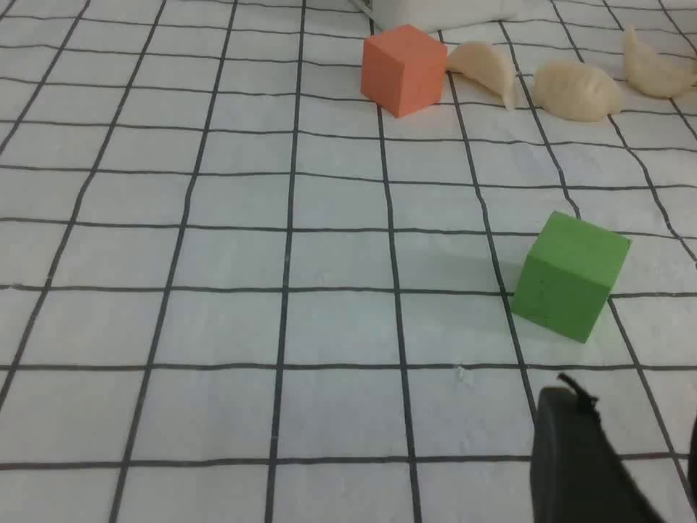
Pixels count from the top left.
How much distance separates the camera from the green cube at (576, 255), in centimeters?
26.3 cm
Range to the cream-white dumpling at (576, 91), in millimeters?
400 mm
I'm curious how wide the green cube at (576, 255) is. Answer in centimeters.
3.4 cm
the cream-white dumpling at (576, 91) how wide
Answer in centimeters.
3.4 cm
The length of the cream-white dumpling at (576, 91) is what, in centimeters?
5.5 cm
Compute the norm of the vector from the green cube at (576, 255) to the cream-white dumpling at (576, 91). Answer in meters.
0.175 m
